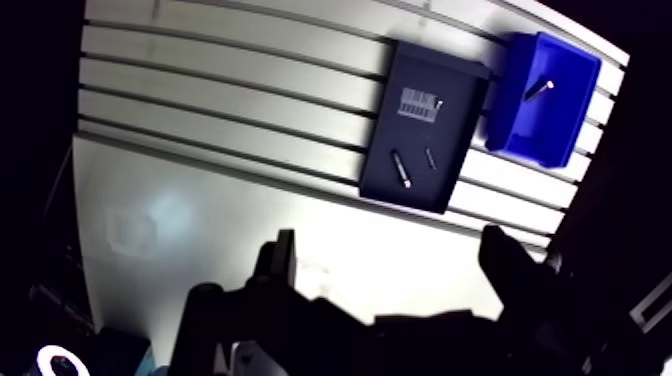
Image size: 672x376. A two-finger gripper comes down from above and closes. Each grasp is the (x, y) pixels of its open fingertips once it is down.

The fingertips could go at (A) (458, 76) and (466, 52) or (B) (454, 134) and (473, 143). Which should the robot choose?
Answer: A

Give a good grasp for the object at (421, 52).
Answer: [[440, 79], [455, 41]]

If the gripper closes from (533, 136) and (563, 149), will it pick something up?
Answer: No

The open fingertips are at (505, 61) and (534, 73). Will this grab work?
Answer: Yes

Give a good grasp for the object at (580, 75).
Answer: [[504, 51], [535, 81]]

